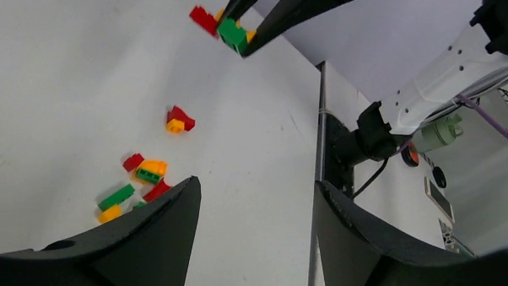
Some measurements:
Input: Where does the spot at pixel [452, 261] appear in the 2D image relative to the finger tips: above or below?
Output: below
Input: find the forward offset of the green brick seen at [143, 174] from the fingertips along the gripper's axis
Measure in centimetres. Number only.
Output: 11.5
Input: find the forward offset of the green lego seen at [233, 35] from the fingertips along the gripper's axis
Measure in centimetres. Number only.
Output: 11.7
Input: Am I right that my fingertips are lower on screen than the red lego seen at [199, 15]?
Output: yes
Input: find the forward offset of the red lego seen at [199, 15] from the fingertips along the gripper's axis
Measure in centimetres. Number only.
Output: 13.9
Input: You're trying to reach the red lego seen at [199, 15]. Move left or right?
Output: left
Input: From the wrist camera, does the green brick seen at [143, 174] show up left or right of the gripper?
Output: left
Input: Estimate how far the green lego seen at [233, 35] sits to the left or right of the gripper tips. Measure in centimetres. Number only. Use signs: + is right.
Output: -2.0
